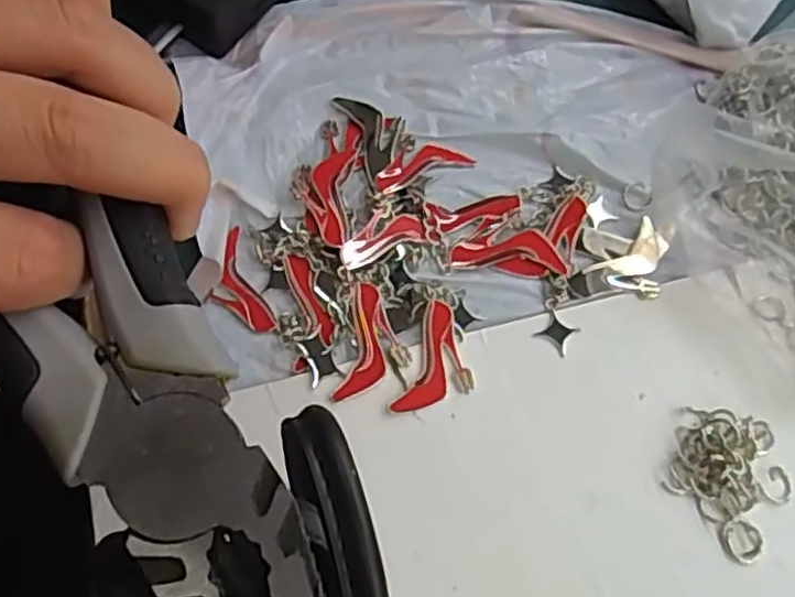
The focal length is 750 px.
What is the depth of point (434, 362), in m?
0.28
